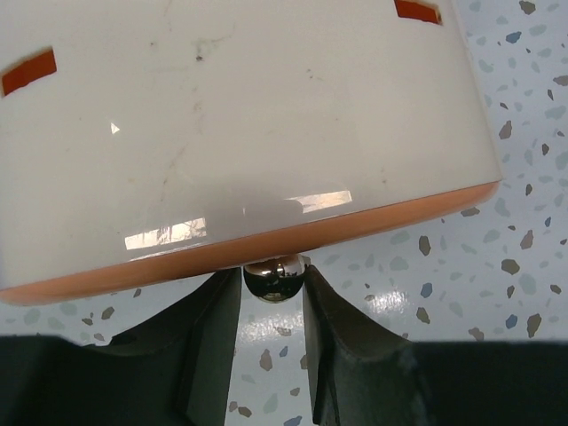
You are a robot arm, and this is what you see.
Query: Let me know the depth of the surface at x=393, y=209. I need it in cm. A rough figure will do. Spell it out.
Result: nine centimetres
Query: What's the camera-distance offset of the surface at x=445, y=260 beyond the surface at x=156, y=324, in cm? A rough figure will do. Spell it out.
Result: twenty-seven centimetres
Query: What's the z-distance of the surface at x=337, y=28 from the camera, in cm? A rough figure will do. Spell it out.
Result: nine centimetres
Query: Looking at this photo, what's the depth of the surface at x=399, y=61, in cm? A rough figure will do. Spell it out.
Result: ten centimetres
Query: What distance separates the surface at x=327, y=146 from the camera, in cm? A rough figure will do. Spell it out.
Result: nine centimetres
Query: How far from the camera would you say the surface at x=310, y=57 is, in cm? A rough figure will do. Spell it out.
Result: nine centimetres
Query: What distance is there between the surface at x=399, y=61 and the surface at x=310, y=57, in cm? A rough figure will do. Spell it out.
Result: three centimetres
